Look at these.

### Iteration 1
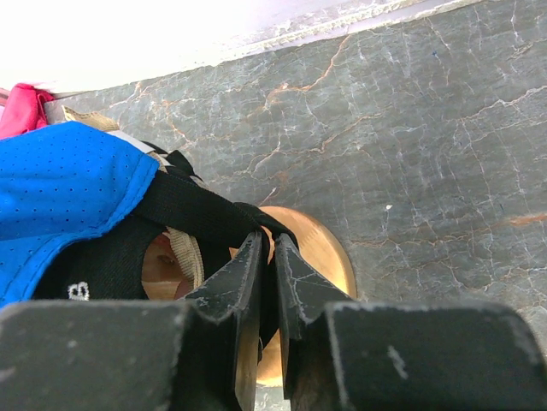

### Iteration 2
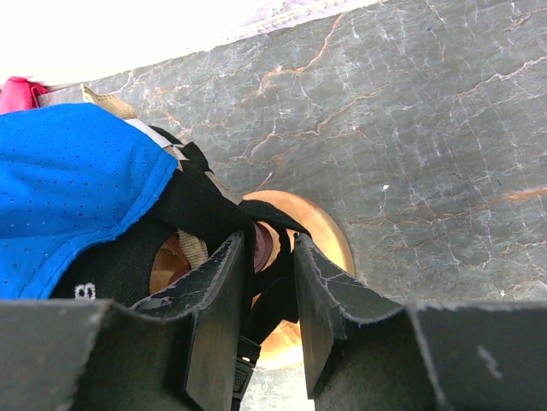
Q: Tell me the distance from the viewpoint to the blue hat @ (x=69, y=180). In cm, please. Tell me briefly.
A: Close to 9.9 centimeters.
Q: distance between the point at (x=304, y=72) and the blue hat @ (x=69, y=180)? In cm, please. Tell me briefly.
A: Somewhere around 26.3 centimeters.
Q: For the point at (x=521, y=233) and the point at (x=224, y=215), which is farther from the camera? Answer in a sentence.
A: The more distant is the point at (x=521, y=233).
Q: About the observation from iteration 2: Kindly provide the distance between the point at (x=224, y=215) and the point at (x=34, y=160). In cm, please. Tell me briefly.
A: Around 6.6 centimeters, point to point.
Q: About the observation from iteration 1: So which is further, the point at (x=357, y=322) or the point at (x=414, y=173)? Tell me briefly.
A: The point at (x=414, y=173), by depth.
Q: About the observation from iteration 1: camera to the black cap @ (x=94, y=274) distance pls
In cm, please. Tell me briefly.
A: Roughly 11.7 centimeters.
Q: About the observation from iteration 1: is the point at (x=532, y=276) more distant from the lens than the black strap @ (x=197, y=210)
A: Yes.
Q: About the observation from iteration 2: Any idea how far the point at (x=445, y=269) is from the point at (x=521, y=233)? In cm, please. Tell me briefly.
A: roughly 5.3 centimeters
